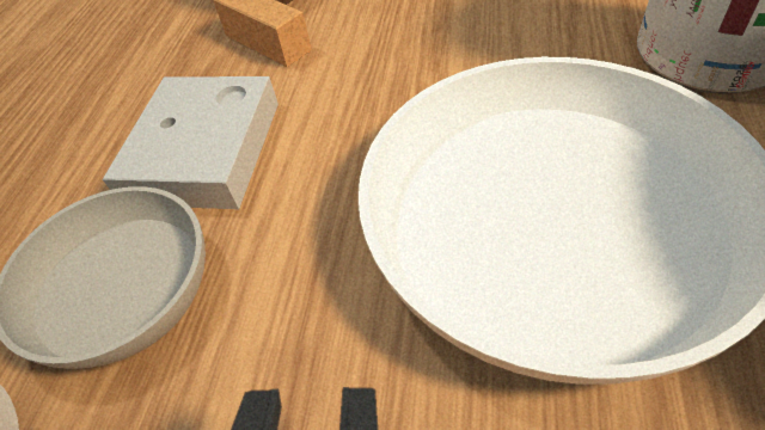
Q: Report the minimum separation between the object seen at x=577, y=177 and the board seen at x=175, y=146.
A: 0.06 metres
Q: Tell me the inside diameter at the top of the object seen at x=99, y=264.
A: 0.07 metres
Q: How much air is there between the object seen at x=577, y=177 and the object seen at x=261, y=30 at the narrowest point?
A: 0.09 metres
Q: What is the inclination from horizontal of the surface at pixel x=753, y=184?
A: 75°
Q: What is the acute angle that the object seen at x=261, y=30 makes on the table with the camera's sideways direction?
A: 41°
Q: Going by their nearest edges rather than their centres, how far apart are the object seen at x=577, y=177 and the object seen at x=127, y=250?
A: 0.06 metres
